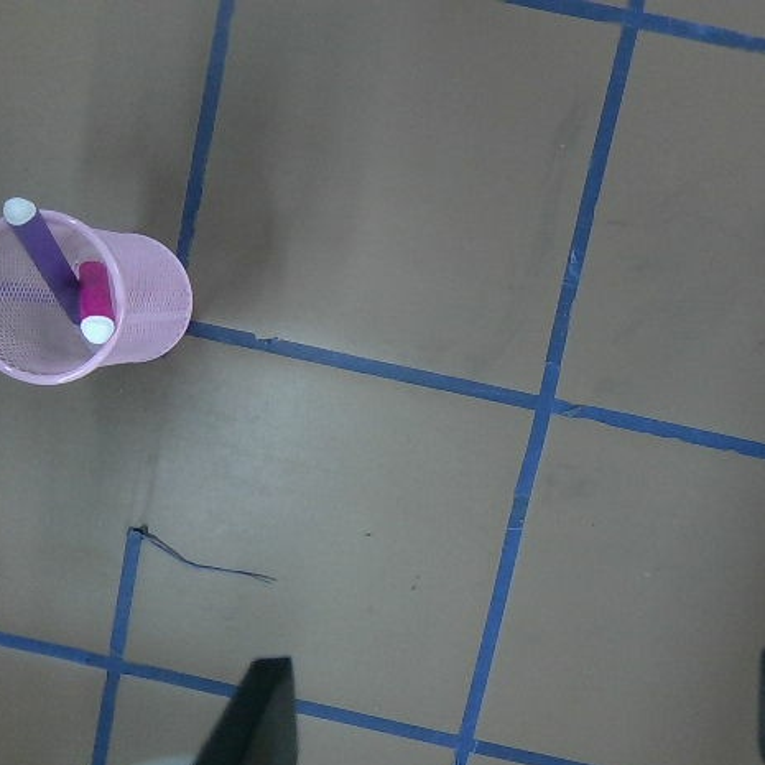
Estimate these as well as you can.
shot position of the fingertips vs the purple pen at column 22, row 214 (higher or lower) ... lower
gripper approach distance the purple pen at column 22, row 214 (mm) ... 226
